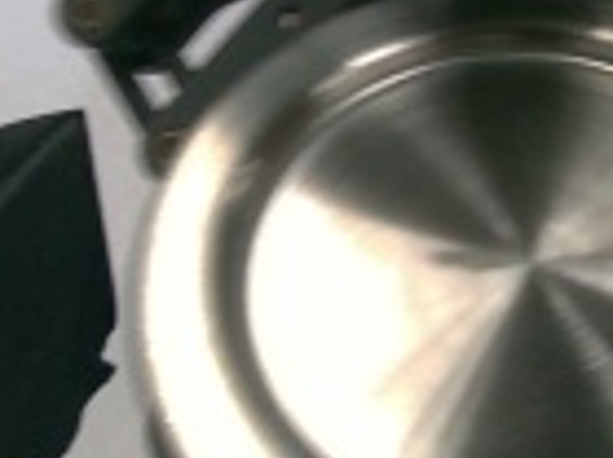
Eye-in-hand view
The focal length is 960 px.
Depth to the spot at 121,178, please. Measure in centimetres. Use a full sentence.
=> The z-distance from the camera to the spot at 121,178 is 30.2 centimeters.
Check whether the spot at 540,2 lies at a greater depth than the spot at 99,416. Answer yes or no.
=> No
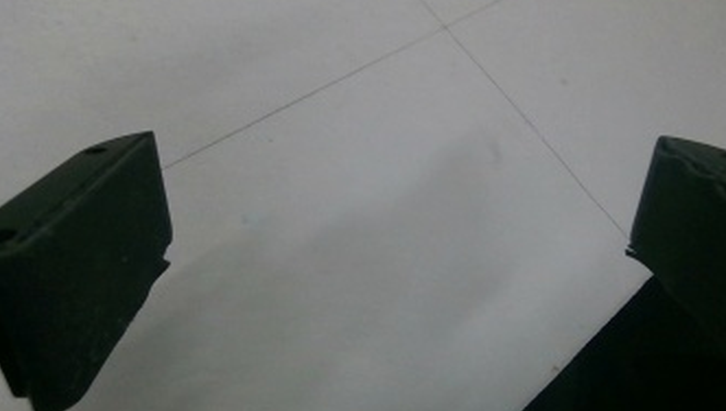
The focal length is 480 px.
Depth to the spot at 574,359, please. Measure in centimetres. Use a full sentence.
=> The z-distance from the camera to the spot at 574,359 is 13.3 centimeters.
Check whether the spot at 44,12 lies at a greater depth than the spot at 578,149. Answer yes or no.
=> No
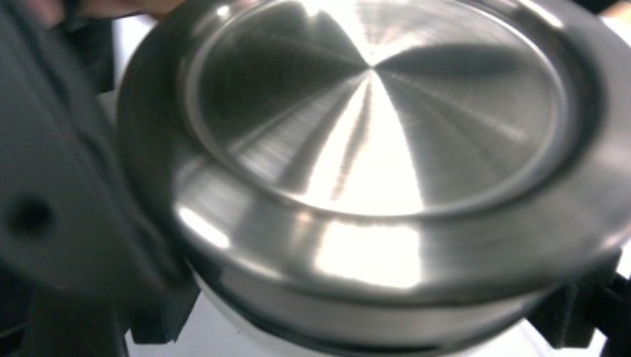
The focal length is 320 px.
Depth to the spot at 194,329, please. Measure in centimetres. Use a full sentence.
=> The z-distance from the camera to the spot at 194,329 is 17.2 centimeters.
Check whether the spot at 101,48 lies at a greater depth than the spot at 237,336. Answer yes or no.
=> Yes
